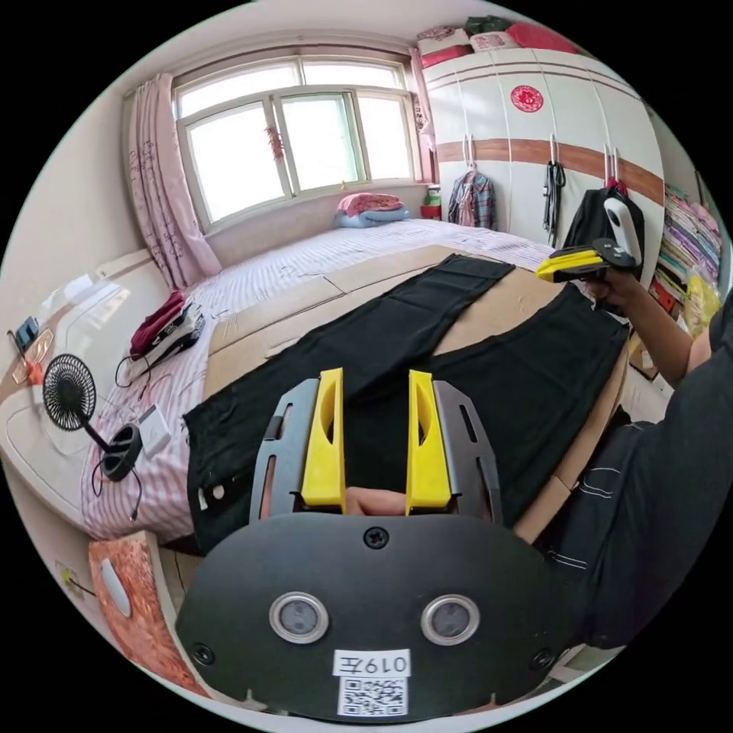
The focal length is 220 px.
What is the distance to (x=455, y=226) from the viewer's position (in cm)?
161.1

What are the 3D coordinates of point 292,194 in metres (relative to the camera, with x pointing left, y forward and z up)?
(0.951, 2.008, 2.188)

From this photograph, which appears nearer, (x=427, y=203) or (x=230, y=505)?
(x=230, y=505)

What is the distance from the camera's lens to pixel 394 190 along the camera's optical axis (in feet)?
7.685

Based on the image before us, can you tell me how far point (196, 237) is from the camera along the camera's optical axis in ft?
4.752

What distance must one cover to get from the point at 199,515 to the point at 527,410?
60.8 cm

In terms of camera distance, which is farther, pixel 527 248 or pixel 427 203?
pixel 427 203

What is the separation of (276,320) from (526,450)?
78.6cm

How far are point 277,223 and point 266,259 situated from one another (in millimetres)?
677

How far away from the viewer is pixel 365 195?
1.829 metres

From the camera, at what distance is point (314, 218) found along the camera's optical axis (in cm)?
208.2

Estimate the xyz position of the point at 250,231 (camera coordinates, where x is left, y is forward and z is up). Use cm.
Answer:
(129.3, 181.4, 151.6)

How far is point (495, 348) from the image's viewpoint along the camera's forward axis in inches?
17.34

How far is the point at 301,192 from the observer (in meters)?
2.026

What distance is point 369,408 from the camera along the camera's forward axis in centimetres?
36.9

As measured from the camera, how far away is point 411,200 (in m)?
2.542

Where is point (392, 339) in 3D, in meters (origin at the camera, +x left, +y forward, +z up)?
(-0.052, 0.509, 0.080)

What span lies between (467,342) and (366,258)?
3.030 ft

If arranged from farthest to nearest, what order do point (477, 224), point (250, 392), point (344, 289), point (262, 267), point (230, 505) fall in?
point (477, 224) > point (262, 267) > point (344, 289) > point (250, 392) > point (230, 505)

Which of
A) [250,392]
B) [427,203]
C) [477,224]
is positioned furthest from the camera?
[427,203]

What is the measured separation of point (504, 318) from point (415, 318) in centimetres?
25.3

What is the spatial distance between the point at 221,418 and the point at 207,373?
0.270 metres

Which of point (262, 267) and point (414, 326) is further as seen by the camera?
point (262, 267)
